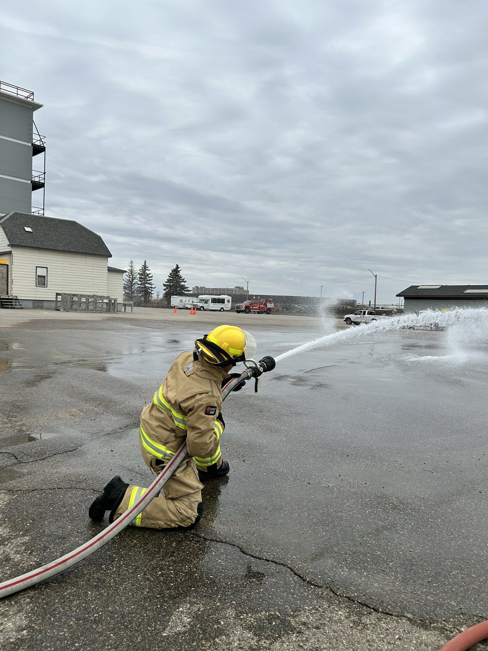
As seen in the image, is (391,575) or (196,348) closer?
(391,575)

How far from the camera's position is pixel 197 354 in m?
3.21

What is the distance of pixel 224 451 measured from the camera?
470cm

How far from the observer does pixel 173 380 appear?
3232 millimetres

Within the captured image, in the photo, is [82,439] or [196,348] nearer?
[196,348]

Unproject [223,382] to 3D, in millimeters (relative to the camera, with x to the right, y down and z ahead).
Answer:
(-169, 476, 3730)

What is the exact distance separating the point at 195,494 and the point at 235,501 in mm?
479

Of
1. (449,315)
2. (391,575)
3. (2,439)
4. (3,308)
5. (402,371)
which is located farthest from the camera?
(3,308)

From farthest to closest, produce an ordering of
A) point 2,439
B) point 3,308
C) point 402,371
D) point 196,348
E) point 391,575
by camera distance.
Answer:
1. point 3,308
2. point 402,371
3. point 2,439
4. point 196,348
5. point 391,575

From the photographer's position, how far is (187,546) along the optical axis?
2.88m

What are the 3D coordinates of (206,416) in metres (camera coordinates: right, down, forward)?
(-0.25, 0.61, 3.00)

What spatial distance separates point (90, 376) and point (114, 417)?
304 centimetres

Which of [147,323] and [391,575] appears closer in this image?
[391,575]

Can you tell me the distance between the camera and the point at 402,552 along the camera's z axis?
113 inches

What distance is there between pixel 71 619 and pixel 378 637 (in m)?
1.50

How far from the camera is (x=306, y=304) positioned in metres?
78.5

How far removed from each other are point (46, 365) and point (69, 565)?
7.89 m

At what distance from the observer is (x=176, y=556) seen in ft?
9.08

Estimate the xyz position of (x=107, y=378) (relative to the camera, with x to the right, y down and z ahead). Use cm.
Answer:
(-262, 102, 856)

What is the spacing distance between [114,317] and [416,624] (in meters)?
29.6

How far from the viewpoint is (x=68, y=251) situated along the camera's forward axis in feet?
114

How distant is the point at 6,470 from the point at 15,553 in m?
1.47

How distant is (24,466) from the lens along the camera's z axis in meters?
4.08
